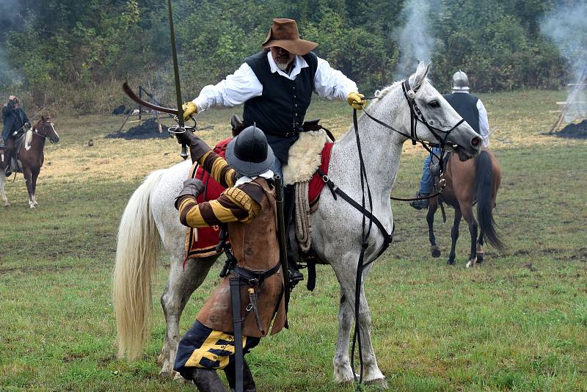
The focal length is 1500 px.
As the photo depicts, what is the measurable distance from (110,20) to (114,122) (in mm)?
11517

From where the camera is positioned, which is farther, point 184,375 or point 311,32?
point 311,32

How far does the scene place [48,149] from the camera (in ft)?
141

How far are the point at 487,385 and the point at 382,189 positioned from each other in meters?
1.61

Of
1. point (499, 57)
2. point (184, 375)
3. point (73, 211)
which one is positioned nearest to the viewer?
point (184, 375)

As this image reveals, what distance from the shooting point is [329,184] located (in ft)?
34.9

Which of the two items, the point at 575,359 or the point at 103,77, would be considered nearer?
the point at 575,359

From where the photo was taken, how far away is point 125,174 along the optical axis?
37.2m

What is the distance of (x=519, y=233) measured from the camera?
2284 centimetres

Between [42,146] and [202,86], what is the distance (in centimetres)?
1736

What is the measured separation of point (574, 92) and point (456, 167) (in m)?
26.4

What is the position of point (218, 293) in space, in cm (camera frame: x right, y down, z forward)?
(-44, 57, 871)

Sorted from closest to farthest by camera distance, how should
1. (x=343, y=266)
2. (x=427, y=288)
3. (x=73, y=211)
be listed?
(x=343, y=266) < (x=427, y=288) < (x=73, y=211)

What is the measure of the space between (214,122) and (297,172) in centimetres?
3481

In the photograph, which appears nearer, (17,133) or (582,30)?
(17,133)

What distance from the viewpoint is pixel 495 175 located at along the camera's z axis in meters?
19.9

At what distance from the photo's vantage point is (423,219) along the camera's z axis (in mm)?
26281

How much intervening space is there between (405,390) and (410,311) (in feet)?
13.8

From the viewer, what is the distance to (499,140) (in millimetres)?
39750

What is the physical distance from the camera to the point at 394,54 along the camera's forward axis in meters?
51.7

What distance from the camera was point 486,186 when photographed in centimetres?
1941

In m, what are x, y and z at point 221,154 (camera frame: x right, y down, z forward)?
(-0.51, -0.30, 10.65)

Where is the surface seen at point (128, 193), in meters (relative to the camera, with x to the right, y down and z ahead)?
(-3.63, -0.06, 32.84)
